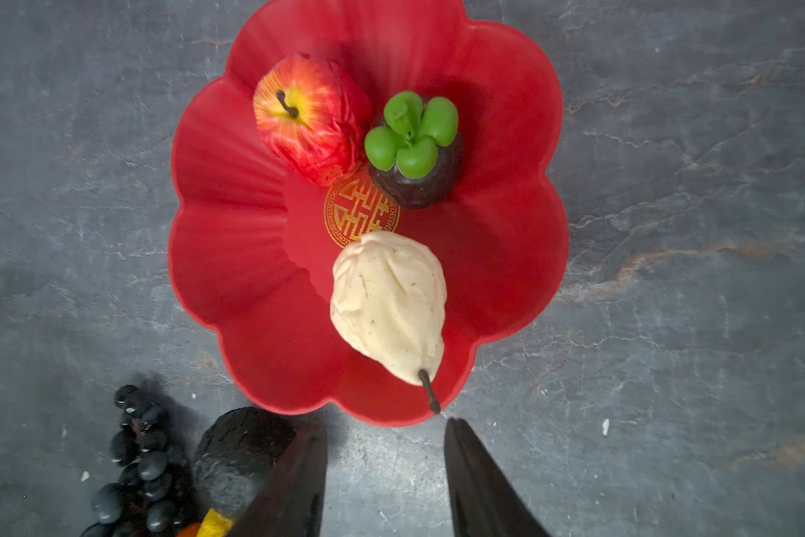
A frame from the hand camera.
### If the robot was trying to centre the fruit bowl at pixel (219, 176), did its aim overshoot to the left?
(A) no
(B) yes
A

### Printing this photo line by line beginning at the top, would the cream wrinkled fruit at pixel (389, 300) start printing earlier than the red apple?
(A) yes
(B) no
B

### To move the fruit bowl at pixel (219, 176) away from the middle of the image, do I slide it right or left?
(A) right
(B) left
B

